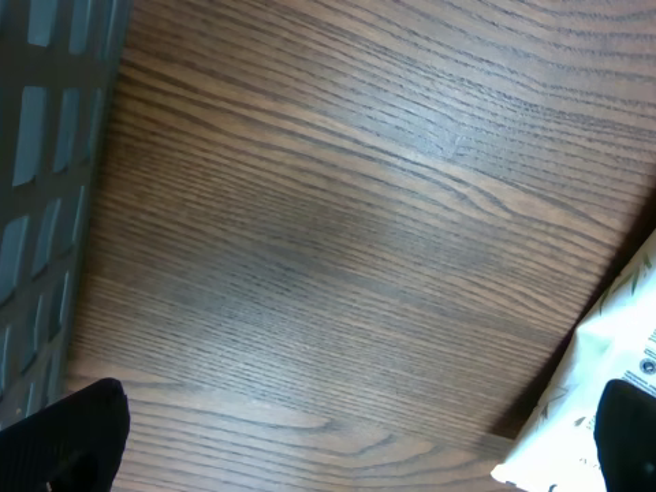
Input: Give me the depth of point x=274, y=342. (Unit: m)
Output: About 0.250 m.
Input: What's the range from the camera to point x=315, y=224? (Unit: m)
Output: Depth: 0.232 m.
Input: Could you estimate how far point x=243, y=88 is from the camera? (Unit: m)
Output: It's roughly 0.213 m from the lens.
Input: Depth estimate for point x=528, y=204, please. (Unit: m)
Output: It's about 0.232 m away.
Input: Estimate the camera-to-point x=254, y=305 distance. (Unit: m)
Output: About 0.244 m from the camera.
